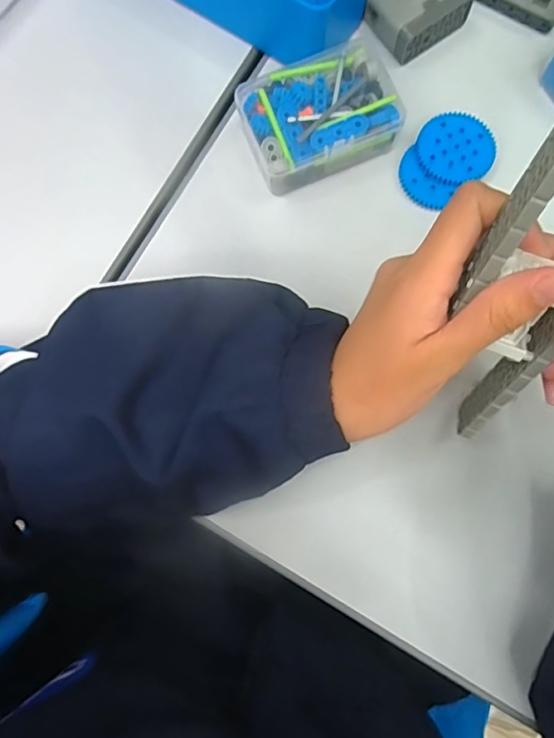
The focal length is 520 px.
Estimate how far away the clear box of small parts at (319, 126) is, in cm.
33.7
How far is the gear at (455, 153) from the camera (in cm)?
33.9
